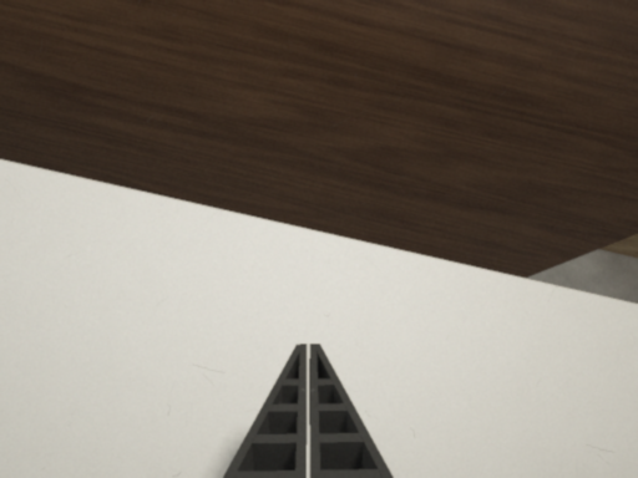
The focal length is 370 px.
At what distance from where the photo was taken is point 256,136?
487mm

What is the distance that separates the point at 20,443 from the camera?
210 millimetres

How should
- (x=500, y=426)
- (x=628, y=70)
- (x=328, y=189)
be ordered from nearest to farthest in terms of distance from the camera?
(x=500, y=426) → (x=628, y=70) → (x=328, y=189)

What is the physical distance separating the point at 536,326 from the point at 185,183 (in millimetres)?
576

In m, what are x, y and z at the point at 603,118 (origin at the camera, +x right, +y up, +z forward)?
(0.277, 0.117, 0.356)

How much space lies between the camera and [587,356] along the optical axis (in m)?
0.274

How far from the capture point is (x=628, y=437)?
25.6cm

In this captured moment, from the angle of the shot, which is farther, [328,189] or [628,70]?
[328,189]

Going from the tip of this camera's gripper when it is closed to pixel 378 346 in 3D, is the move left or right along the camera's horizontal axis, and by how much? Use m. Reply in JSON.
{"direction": "right", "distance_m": 0.046}

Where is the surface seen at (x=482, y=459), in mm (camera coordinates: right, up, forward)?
(107, -144, 239)

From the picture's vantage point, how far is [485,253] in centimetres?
68.6

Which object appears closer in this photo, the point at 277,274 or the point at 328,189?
the point at 277,274

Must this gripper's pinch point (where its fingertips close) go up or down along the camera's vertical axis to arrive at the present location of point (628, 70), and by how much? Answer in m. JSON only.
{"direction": "up", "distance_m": 0.191}

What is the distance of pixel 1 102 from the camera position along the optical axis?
52.6cm

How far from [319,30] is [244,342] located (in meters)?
0.273

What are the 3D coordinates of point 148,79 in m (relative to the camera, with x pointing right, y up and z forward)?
(-0.197, 0.186, 0.424)

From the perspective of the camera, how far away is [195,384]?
23.3 centimetres

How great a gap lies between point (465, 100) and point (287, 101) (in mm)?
190

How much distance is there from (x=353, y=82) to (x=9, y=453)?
0.389m

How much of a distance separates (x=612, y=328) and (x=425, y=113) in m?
0.258

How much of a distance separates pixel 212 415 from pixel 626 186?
1.688 feet

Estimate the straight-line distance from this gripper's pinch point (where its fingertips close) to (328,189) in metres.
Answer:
0.443

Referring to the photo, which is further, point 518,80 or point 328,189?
point 328,189

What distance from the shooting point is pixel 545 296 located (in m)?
0.287

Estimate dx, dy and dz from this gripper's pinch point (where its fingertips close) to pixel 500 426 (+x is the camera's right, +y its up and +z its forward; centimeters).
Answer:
(12.7, -7.7, 9.2)

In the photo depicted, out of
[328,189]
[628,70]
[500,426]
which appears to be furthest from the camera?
[328,189]

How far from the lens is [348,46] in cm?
33.6
